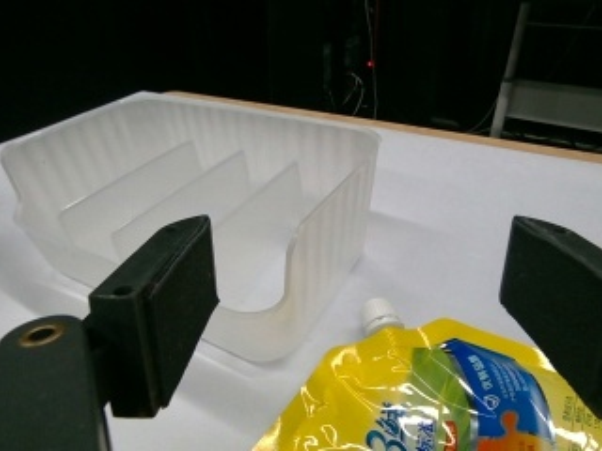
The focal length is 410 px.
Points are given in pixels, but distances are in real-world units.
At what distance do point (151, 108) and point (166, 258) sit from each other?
312 mm

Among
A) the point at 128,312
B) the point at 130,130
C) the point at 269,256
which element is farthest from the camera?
the point at 130,130

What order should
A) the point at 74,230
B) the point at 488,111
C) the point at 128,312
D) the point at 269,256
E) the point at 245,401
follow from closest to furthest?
the point at 128,312 → the point at 245,401 → the point at 74,230 → the point at 269,256 → the point at 488,111

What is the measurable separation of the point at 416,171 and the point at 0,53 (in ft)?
3.823

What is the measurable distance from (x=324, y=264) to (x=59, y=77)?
1294mm

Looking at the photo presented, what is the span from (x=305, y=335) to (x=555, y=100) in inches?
63.25

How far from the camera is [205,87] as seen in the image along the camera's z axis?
1.604 meters

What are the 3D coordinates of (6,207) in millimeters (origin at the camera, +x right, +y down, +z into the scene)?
(-277, -17, 397)

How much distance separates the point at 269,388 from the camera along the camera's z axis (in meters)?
0.219

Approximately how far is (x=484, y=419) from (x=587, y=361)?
12.1 cm

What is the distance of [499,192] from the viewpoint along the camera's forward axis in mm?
358

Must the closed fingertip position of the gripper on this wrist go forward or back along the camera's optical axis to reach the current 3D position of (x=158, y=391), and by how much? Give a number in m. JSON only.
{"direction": "back", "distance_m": 0.038}

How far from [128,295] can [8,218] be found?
394 mm

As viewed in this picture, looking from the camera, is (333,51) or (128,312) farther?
(333,51)

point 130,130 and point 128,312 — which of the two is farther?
point 130,130

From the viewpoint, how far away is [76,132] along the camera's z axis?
318 millimetres

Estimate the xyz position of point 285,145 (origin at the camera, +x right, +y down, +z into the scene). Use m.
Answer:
(-0.011, -0.058, 0.300)

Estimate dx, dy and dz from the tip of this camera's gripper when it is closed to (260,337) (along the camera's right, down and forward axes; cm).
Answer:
(-3.5, 4.7, 9.4)

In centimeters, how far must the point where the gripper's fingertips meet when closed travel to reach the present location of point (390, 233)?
21.5

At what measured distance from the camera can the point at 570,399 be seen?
0.537ft

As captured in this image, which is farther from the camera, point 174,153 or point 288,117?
point 174,153

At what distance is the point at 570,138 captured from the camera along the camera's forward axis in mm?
1478

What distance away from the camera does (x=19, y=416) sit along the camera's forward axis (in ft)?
0.166

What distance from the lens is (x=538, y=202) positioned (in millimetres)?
343

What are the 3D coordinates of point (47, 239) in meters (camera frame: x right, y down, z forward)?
(-0.162, 0.009, 0.269)

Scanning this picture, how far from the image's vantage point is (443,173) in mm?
391

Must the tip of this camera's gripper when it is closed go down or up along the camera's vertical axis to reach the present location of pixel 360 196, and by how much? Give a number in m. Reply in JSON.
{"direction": "up", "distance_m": 0.026}
